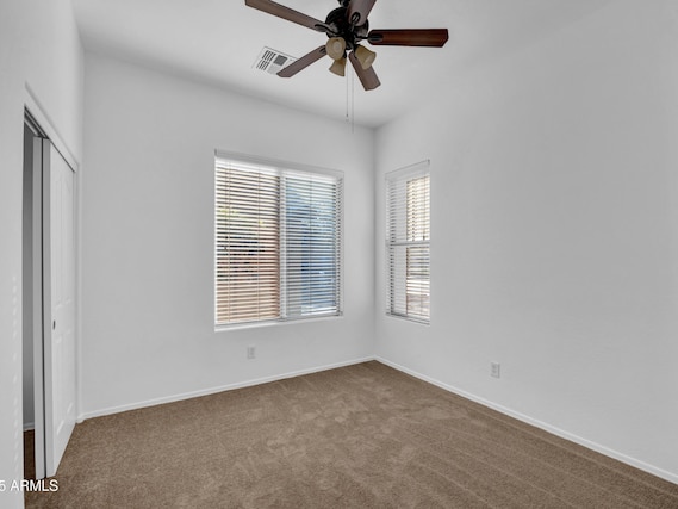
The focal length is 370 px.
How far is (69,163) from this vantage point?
2.68 metres

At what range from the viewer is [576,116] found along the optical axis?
8.19ft

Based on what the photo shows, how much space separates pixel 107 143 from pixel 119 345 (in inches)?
65.7

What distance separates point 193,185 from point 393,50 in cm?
211

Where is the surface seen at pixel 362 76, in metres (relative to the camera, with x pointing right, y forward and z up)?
(0.17, 2.48, 1.20)

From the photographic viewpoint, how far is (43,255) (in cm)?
220

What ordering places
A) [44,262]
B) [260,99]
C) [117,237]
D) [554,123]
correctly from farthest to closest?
[260,99], [117,237], [554,123], [44,262]

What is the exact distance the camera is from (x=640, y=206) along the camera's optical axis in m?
2.18

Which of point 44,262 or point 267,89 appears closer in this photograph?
point 44,262

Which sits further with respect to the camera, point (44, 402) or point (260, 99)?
point (260, 99)

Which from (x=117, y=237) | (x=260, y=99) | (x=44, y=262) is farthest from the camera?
(x=260, y=99)

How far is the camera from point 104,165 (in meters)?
3.09

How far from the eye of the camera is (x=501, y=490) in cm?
203

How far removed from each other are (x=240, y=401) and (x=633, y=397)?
9.77ft

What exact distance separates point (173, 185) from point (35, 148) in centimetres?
125

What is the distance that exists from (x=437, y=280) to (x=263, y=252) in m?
1.83

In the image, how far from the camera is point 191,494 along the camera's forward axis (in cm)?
206

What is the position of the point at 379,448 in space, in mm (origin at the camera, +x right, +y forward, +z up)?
(278, 2483, -1317)

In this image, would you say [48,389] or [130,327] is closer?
[48,389]

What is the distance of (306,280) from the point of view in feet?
13.8

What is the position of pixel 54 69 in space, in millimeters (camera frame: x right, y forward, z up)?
(-1547, 2069, 1006)

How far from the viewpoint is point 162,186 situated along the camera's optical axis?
3.33 meters

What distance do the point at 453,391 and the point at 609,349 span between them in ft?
4.88
